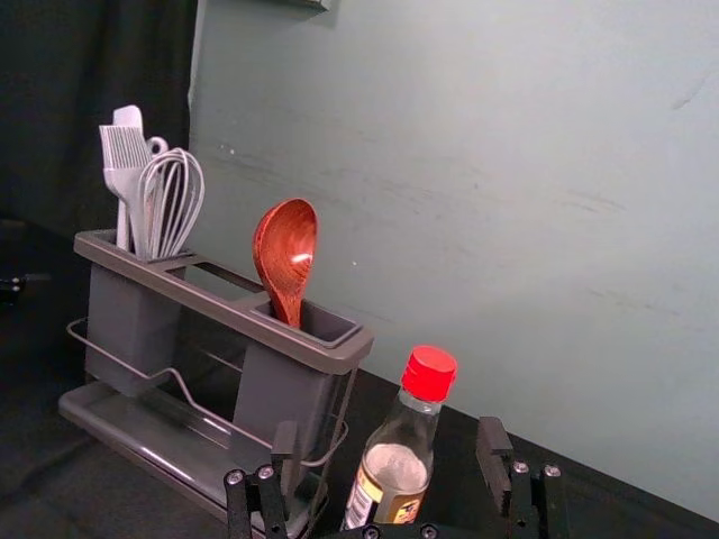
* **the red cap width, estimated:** 29 millimeters.
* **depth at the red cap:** 260 millimeters.
